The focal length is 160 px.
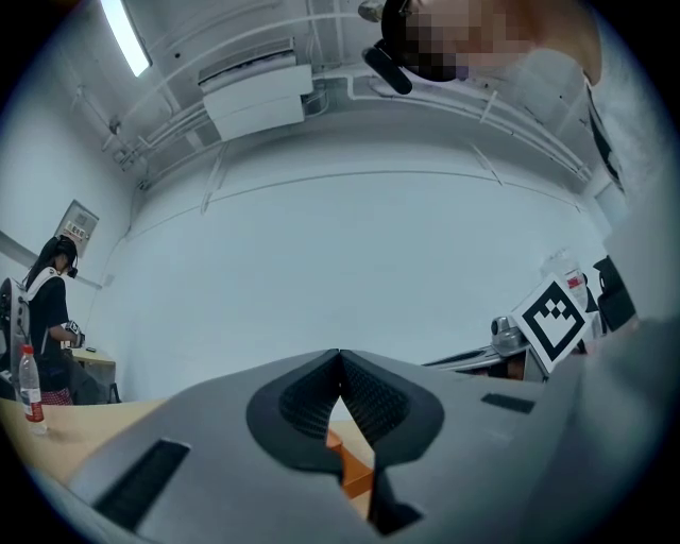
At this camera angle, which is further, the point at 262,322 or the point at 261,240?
the point at 261,240

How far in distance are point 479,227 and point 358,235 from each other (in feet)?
2.710

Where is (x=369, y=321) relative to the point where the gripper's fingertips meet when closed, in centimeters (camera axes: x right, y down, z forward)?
(12.8, 16.9, 58.5)

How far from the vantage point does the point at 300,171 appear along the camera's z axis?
111.5 centimetres

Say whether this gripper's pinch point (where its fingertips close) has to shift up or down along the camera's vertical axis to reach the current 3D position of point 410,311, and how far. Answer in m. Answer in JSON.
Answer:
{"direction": "down", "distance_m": 0.132}

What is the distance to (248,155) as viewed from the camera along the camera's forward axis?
54.53 inches

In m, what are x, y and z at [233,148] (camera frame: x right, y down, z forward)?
(-1.289, -1.514, 1.463)

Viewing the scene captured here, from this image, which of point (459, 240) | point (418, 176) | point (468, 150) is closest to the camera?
point (459, 240)

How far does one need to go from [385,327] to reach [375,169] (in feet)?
3.614

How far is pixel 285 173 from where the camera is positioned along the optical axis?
1.119 metres

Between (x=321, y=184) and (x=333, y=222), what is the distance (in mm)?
366

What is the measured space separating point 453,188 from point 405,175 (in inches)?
14.99

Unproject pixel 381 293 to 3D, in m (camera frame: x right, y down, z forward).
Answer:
(0.203, 0.103, 0.738)

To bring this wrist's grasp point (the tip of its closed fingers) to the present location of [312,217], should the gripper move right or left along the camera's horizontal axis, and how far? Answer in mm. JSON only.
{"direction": "left", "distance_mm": 164}

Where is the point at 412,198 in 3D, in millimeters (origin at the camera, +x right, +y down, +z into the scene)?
(487, -487, 952)

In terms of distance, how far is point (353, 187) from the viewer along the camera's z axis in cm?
101.1

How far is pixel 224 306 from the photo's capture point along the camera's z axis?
0.761 m

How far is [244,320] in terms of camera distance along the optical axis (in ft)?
2.388

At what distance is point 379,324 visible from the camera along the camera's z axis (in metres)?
0.688

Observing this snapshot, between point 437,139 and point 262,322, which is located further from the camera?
point 437,139

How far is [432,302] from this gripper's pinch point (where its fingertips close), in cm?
74.9

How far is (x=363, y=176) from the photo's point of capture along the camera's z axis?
1049mm

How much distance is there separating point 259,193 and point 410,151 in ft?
4.427

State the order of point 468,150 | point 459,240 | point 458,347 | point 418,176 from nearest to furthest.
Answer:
point 458,347 → point 459,240 → point 418,176 → point 468,150

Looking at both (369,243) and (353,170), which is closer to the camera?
(369,243)

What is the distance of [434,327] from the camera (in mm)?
661

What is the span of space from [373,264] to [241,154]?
191.8cm
